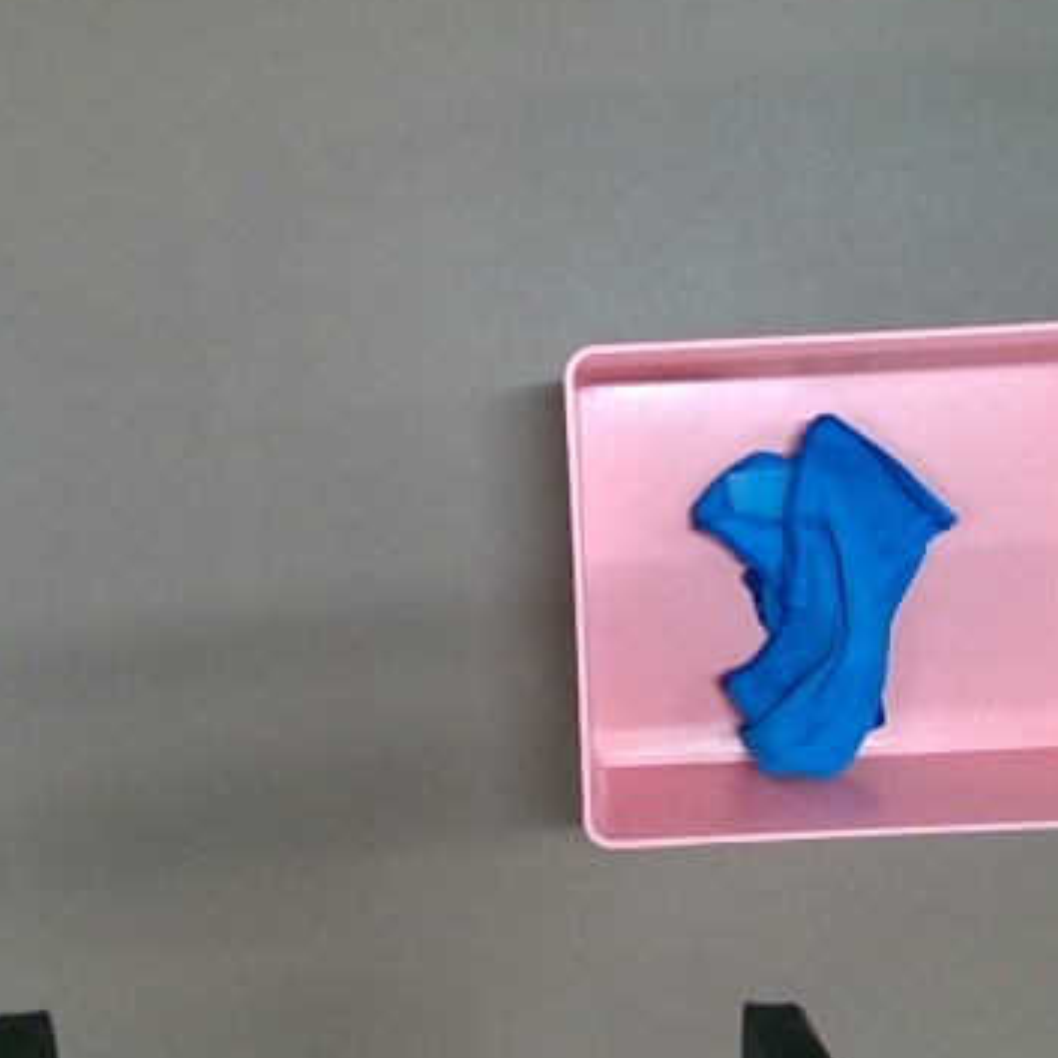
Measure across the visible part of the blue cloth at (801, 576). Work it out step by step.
Real size: about 17.6 cm
Edges: (742, 742), (854, 429)
Size in pixels = sqrt((854 - 742)^2 + (742 - 429)^2) = 332 px
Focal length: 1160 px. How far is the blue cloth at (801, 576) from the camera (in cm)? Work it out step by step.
Distance = focal length * real size / size in pixels = 1160 * 17.6 / 332 = 61.5 cm
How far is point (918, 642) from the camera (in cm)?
64.2
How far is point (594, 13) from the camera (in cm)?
59.8
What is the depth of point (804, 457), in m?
0.609
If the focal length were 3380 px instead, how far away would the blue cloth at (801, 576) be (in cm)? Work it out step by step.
Distance = focal length * real size / size in pixels = 3380 * 17.6 / 332 = 179.2 cm
